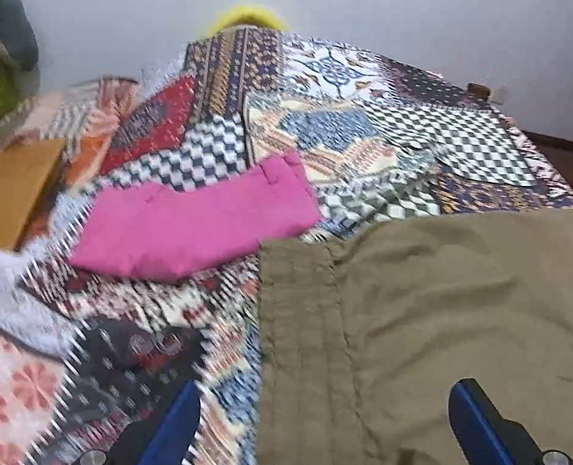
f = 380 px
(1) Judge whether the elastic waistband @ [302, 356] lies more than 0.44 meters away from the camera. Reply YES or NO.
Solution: NO
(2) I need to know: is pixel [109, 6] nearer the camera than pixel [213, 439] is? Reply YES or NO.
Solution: NO
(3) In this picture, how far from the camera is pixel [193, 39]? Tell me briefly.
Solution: 1.320 meters, roughly.
